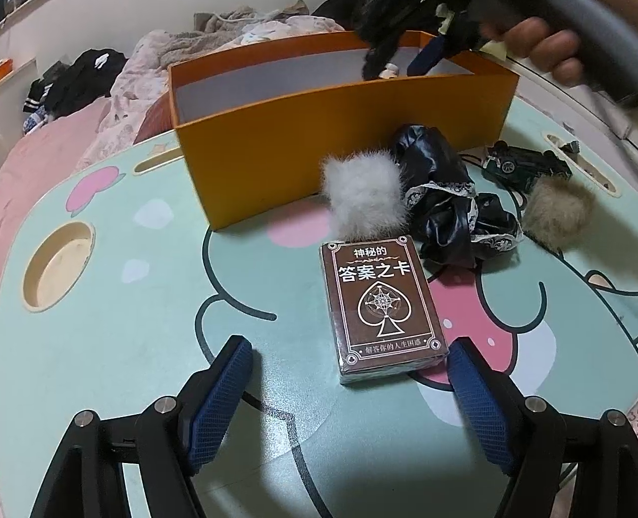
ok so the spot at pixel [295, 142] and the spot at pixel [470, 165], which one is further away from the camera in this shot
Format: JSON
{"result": "spot at pixel [470, 165]"}
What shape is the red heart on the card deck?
It's a white spade, not a red heart.
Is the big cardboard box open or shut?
Open
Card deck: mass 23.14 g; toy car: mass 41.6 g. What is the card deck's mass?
23.14 g
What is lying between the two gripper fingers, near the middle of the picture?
It is a boxed deck of cards with Chinese writing on it.
